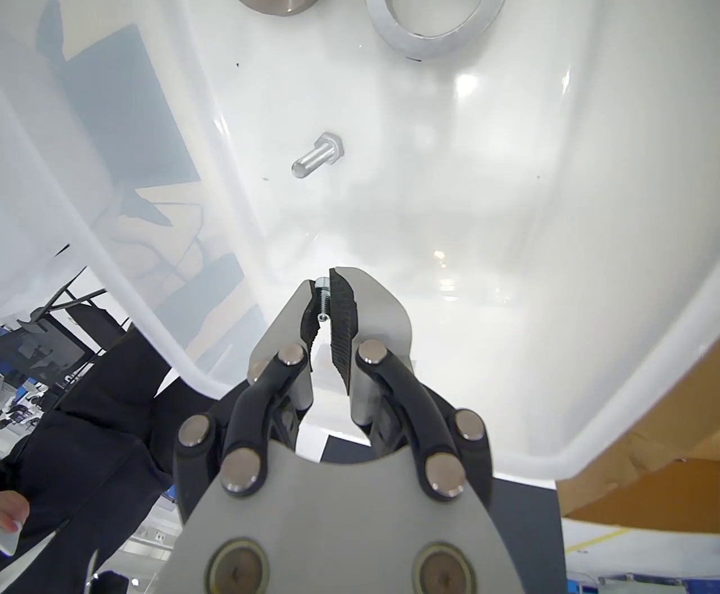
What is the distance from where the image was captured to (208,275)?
171 millimetres

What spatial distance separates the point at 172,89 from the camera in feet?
0.477

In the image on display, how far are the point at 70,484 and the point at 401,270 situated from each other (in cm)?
79.5

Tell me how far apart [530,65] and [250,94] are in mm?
129

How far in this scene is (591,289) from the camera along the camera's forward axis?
14.6cm

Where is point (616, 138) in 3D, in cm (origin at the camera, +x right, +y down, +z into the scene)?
(11.4, -6.3, 10.2)

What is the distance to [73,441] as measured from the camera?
54.3cm

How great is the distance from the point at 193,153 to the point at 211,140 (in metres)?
0.019

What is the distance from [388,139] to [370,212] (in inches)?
1.61

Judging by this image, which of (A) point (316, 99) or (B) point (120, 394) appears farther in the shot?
(B) point (120, 394)

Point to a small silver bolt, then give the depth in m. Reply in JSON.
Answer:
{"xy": [322, 296], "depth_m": 0.126}

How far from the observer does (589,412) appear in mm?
87

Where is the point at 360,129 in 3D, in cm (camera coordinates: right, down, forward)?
(0.7, -7.9, 13.1)

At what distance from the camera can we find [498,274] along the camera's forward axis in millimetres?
162

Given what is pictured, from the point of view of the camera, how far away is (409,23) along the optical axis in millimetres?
99

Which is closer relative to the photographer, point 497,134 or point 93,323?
point 497,134

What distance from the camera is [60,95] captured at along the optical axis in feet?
0.342

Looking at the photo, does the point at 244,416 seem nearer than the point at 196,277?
Yes
